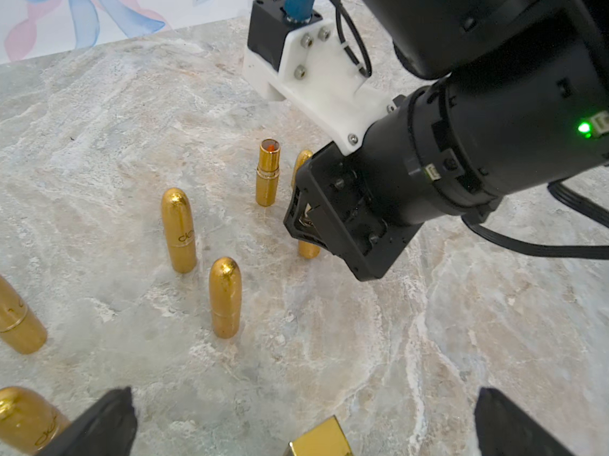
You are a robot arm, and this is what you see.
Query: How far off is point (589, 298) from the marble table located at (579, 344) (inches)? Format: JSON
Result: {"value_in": 2.0}
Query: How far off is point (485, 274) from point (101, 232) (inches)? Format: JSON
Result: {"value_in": 12.7}
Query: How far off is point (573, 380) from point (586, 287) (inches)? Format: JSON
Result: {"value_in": 3.7}
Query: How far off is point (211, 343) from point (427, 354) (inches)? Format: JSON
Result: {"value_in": 6.0}
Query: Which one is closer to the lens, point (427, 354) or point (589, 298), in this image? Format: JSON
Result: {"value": "point (427, 354)"}
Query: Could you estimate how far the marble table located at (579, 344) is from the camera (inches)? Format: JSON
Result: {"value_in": 11.5}
